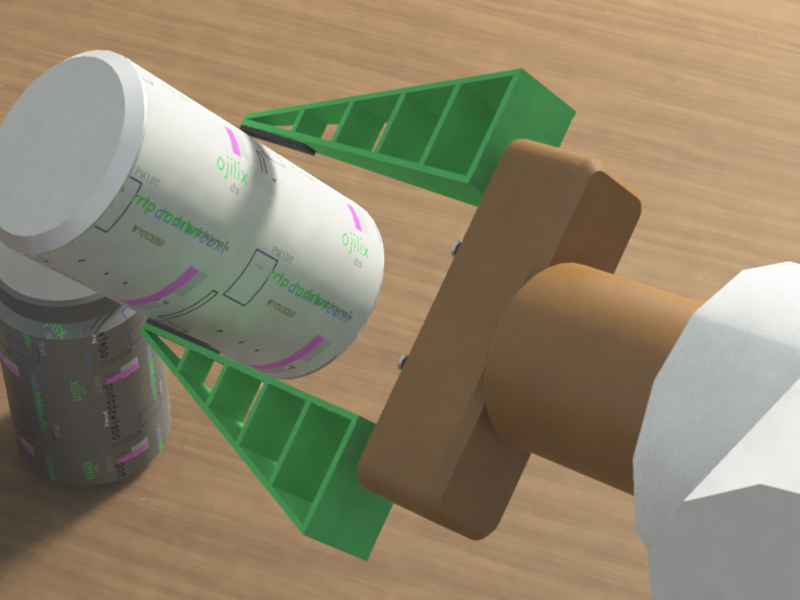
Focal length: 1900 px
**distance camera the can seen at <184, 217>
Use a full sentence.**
The can seen at <184, 217> appears at a camera distance of 558 mm.

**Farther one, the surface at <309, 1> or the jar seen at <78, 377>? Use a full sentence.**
Measured from the camera, the farther of the surface at <309, 1> and the jar seen at <78, 377> is the surface at <309, 1>.

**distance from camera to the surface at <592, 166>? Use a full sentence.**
From the lens, the surface at <592, 166> is about 496 mm away.

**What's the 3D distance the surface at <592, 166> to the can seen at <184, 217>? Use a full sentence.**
A string stretched from the surface at <592, 166> to the can seen at <184, 217> would measure 130 mm.

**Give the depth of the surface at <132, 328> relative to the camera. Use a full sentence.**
In this image, the depth of the surface at <132, 328> is roughly 866 mm.

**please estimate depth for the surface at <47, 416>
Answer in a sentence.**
The camera's distance to the surface at <47, 416> comes out to 892 mm.

